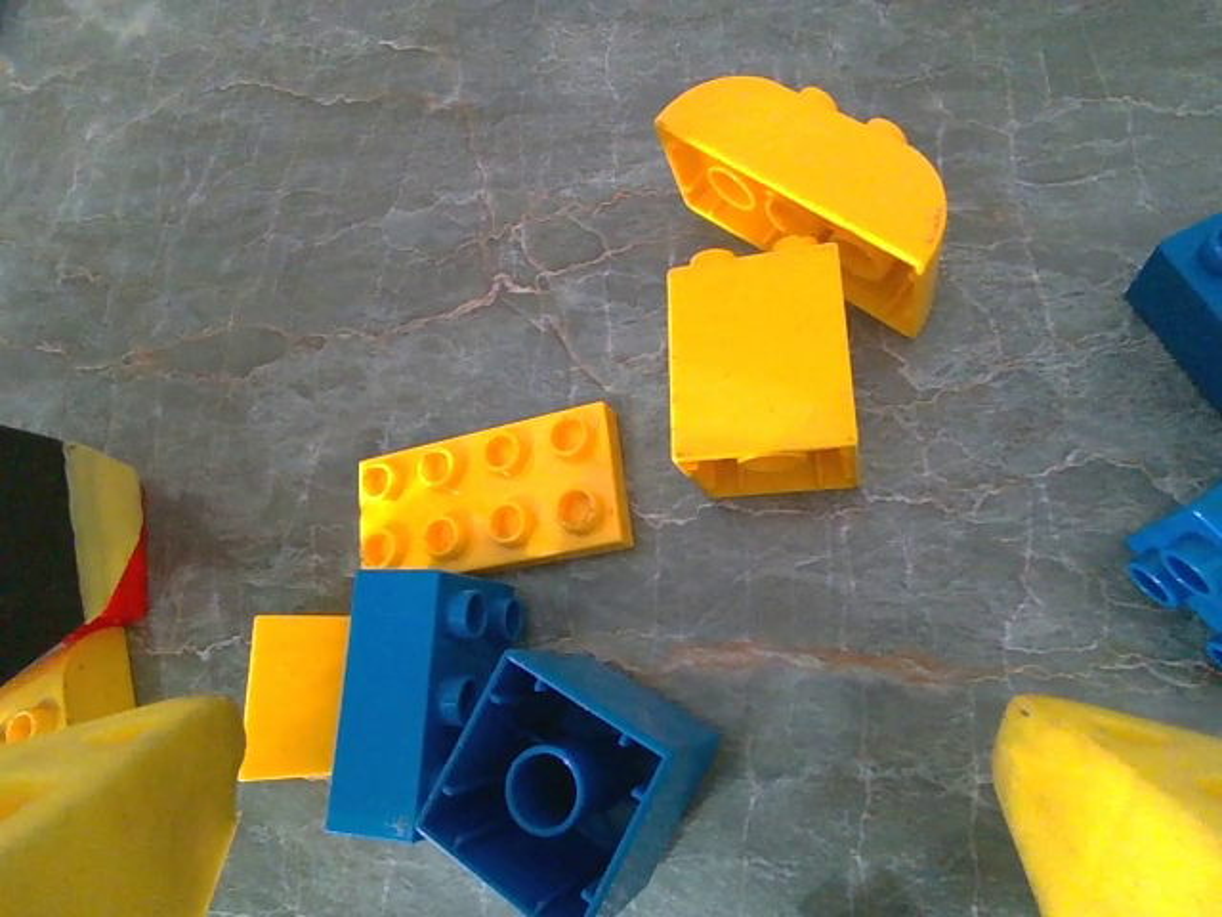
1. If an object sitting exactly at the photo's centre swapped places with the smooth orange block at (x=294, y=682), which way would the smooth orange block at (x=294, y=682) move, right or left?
Right.
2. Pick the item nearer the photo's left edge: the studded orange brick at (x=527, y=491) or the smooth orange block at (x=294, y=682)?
The smooth orange block.
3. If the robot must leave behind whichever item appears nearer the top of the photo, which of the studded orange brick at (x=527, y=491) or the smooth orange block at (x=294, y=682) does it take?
The smooth orange block.
